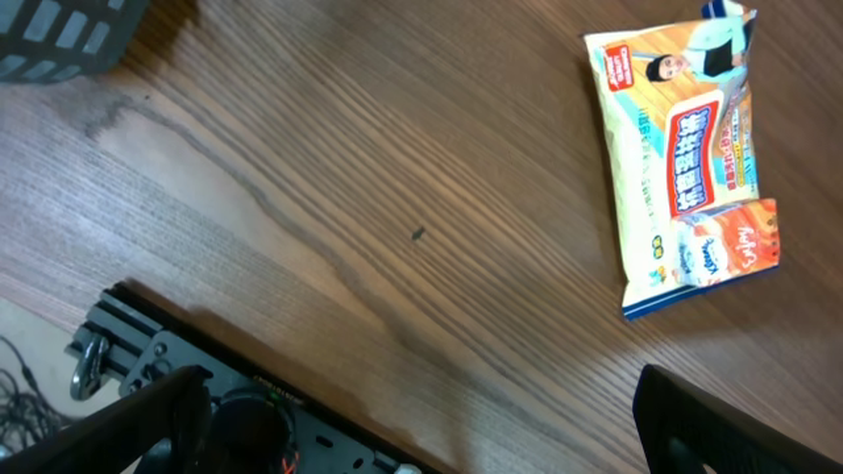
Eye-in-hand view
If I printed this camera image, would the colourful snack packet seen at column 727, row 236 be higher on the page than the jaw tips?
yes
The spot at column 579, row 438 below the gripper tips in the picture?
yes
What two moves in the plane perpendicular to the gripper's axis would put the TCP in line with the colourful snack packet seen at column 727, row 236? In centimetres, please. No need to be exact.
23 right, then 6 down
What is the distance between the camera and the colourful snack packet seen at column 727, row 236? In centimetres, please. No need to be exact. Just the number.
31
